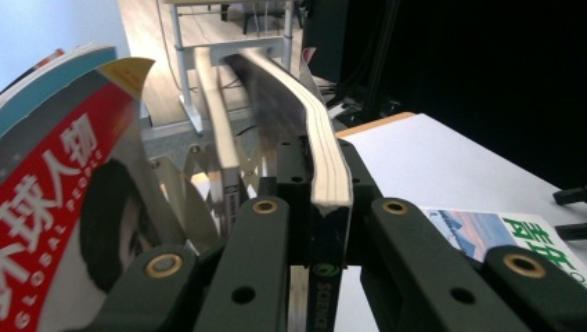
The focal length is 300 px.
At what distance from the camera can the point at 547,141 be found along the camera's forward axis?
112.5cm

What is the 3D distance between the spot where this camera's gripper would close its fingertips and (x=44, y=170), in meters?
0.15

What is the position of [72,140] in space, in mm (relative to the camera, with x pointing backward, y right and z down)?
(-182, -134, -15)

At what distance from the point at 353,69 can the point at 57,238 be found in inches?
81.55

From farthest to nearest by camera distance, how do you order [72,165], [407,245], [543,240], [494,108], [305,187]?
[494,108], [543,240], [72,165], [305,187], [407,245]

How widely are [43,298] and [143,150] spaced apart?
0.547ft

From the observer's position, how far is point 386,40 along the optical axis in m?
1.61

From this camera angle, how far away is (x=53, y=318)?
0.490 ft

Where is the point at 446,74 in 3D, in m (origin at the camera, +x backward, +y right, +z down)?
(-1.505, 0.774, -0.463)

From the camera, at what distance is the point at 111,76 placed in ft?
0.71

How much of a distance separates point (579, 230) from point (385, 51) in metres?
1.40

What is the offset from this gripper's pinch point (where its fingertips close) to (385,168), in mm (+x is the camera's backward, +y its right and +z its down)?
(-467, 169, 3)

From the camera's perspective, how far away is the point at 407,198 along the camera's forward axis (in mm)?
515

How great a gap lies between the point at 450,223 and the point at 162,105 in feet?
6.49

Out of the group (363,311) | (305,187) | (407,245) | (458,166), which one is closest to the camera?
(407,245)

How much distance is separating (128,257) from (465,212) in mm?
474

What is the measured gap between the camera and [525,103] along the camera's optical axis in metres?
1.19

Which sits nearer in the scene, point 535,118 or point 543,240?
point 543,240

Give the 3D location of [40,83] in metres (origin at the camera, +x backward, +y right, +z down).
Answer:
(-0.168, -0.142, -0.046)

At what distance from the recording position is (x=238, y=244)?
62 millimetres

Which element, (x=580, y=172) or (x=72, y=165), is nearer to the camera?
(x=72, y=165)

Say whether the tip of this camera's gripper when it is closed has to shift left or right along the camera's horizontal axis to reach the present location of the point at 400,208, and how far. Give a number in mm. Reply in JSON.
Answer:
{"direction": "right", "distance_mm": 18}

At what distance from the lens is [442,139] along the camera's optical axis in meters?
0.68

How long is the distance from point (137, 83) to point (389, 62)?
1.69 metres

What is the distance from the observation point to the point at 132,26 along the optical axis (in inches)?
130.82

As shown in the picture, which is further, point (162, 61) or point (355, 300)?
point (162, 61)

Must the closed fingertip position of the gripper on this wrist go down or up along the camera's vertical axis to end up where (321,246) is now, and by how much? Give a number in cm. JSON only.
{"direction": "down", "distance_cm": 1.8}
